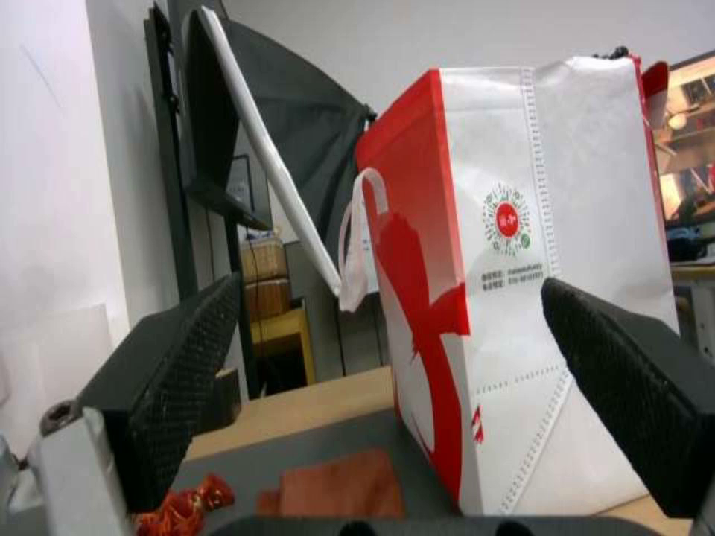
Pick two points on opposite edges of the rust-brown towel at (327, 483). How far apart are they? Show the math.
Real size ≈ 12.9 cm
Edges: (280, 483), (398, 483)
Size in the image = 398 - 280 = 118 px
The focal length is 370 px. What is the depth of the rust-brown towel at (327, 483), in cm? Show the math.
Distance from the camera = focal length * real size / size in the image = 370 * 12.9 / 118 = 40.4 cm
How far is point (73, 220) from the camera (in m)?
0.836
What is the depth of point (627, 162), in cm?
31.1
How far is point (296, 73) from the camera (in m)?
1.076
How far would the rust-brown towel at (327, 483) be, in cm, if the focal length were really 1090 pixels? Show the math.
Distance from the camera = focal length * real size / size in the image = 1090 * 12.9 / 118 = 119.2 cm
